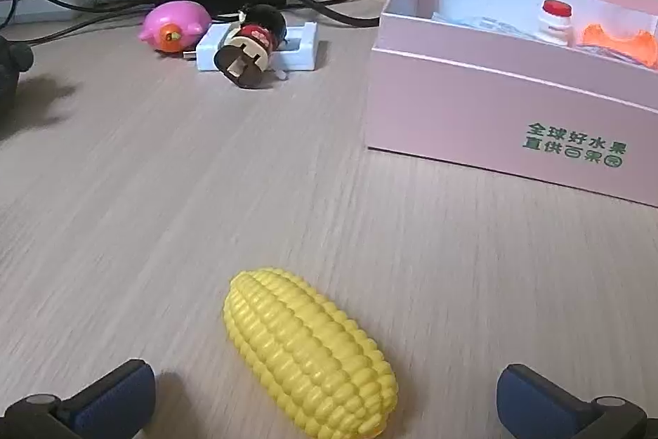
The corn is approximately 0.031 m in width.
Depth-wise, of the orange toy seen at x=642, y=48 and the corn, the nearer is the corn.
